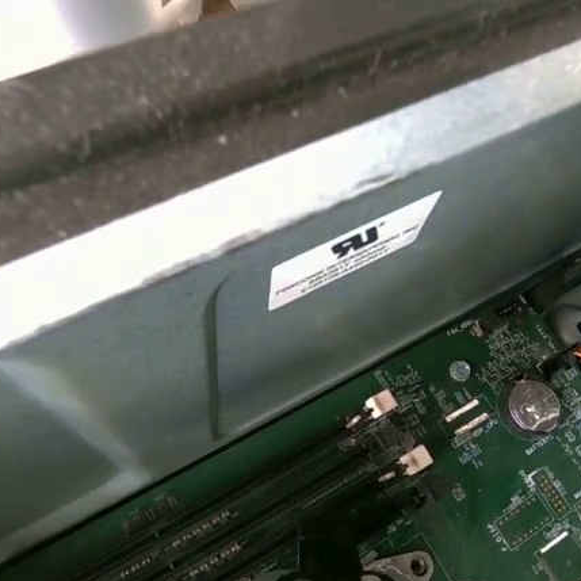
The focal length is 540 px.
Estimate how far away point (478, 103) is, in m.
0.04
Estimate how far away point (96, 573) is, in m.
0.16
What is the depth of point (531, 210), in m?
0.12
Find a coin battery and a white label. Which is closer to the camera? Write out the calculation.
Coin battery: pixel (527, 404), depth ≈ 19.1 cm
White label: pixel (355, 249), depth ≈ 8.5 cm
Comparison: 8.5 < 19.1
Closer to the camera: white label
